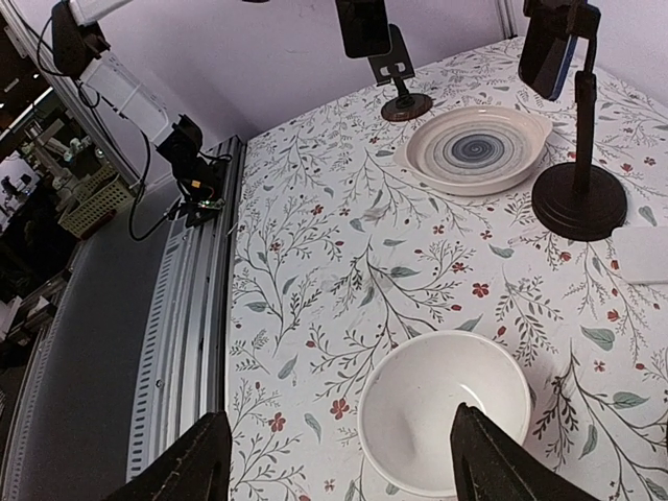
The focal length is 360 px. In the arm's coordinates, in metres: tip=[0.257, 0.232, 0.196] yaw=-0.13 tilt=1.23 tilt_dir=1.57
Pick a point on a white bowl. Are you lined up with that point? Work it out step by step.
White bowl: at (444, 422)
Where the gripper would land if it went straight down: (420, 477)
Gap right in the picture ~ 0.017 m
Gap up in the picture ~ 0.045 m
Picture right, in the arm's axes = (cos(yaw), sin(yaw)) = (cos(-0.13), sin(-0.13)) = (0.992, -0.130)
Picture up, in the arm's axes = (-sin(yaw), cos(yaw)) = (0.130, 0.992)
Move = gap right * picture right + gap up * picture up = 0.017 * (0.992, -0.130) + 0.045 * (0.130, 0.992) = (0.023, 0.042) m
Goal = tip + move = (0.257, 0.232) + (0.023, 0.042) = (0.280, 0.274) m
Length of the move = sqrt(0.023**2 + 0.042**2) = 0.048 m
Lined up (within 0.02 m)? 0.048 >= 0.02, so no
